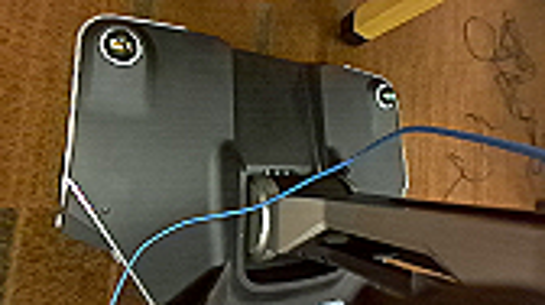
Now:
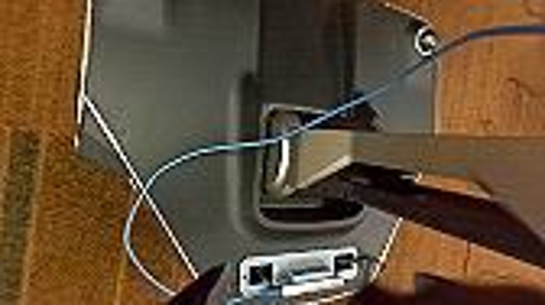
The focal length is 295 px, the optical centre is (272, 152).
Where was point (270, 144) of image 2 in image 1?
[251, 212]
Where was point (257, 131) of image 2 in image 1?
[238, 197]
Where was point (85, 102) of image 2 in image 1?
[69, 185]
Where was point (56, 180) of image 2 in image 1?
[34, 255]
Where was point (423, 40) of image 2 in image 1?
[383, 95]
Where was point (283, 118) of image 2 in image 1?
[261, 183]
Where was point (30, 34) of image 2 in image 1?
[12, 112]
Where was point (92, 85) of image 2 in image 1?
[76, 169]
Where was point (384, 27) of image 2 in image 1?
[347, 87]
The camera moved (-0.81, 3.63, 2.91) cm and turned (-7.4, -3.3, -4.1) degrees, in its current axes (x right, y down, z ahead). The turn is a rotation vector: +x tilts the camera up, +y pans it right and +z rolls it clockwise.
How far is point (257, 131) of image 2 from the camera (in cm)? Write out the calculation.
Same point in image 1: (238, 197)
Lens distortion: small
With the camera's turn undone = (238, 197) rotated by (7.4, 3.3, 4.1) degrees = (254, 157)
Shift in y = 157 − 131 = 26 px
Pixels from centre = 157 − 152 = 5 px
Depth = (focal length × move down − pixels from centre × move ahead) ÷ shift = (295 × 3.63 − 5 × 2.91) ÷ 26 = (1070.85 − 14.55) ÷ 26 = 1056.3 ÷ 26 = 40.6 cm
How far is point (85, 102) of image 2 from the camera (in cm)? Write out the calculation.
Same point in image 1: (69, 185)
Lens distortion: small
With the camera's turn undone = (69, 185) rotated by (7.4, 3.3, 4.1) degrees = (93, 133)
Shift in y = 133 − 102 = 31 px
Pixels from centre = 133 − 152 = -19 px
Depth = (focal length × move down − pixels from centre × move ahead) ÷ shift = (295 × 3.63 − (-19) × 2.91) ÷ 31 = (1070.85 − (-55.29)) ÷ 31 = 1126.14 ÷ 31 = 36.3 cm
